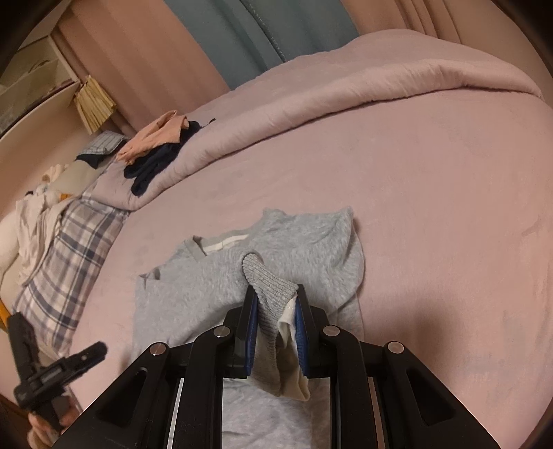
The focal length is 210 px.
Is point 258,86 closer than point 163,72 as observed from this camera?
Yes

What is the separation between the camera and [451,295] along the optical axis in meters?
0.114

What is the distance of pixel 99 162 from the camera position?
2.644 feet

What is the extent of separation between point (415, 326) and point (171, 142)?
26.62 inches

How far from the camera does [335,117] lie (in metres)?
0.359

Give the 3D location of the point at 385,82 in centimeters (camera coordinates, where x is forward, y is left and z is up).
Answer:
(28.6, -20.7, 29.1)

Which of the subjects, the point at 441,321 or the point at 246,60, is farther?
the point at 246,60

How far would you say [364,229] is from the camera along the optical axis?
0.630ft

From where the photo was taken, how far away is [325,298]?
153 millimetres

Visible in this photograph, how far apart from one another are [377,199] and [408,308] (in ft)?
0.390

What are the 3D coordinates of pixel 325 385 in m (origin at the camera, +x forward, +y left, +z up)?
(0.118, -0.034, -0.104)

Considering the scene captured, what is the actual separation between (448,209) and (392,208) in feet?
0.196

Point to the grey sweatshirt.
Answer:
(193, 293)

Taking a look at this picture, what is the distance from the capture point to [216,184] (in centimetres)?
42.1

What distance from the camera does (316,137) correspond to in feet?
1.121

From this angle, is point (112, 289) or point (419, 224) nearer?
point (419, 224)

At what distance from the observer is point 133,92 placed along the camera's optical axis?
84.8cm

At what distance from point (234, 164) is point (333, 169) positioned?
245 millimetres
